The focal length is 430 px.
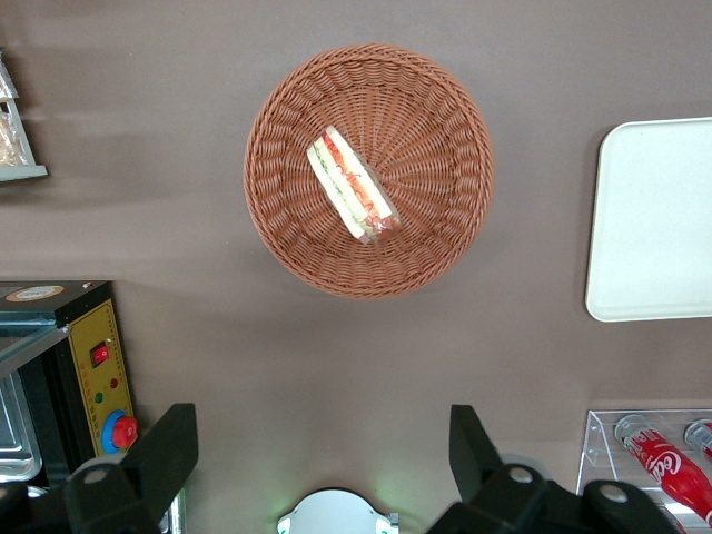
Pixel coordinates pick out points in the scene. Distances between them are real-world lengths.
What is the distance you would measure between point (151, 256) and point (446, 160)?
416 mm

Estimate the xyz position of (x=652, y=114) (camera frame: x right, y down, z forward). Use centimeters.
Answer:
(36.1, -19.6, 52.8)

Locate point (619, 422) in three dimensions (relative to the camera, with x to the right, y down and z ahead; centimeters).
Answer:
(39.3, 22.6, 64.7)

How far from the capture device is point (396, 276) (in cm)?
55.5

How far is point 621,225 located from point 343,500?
1.872ft

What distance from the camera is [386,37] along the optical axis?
0.51m

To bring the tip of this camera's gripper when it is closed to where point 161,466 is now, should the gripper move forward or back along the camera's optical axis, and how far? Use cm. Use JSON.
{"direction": "back", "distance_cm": 4.3}

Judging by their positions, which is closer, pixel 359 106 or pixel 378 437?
pixel 359 106

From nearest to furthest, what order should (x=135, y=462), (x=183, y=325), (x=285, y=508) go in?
(x=135, y=462), (x=183, y=325), (x=285, y=508)

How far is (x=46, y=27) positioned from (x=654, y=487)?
1066mm

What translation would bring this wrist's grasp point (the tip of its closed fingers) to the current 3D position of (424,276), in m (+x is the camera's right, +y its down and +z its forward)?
(0.093, -0.048, 0.374)

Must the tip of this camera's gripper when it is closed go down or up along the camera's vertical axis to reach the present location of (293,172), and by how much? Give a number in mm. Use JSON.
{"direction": "up", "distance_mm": 179}

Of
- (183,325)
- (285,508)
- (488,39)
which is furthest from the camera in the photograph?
(285,508)

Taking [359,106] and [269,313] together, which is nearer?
[359,106]

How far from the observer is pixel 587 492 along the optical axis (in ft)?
0.32

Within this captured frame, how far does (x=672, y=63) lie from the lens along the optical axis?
1.679ft

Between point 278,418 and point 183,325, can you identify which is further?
point 278,418

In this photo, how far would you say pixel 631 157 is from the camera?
543 millimetres

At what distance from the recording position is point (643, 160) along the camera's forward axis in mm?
544

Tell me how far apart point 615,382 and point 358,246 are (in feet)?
1.42

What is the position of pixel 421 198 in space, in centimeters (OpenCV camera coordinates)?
(7.9, -9.5, 55.0)

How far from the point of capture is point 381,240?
1.867 ft

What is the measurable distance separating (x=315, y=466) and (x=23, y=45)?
0.69 m

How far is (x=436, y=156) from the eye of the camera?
53.4 centimetres

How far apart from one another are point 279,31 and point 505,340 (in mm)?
503

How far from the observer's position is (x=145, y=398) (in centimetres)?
65.9

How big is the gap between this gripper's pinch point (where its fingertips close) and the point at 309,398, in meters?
0.51
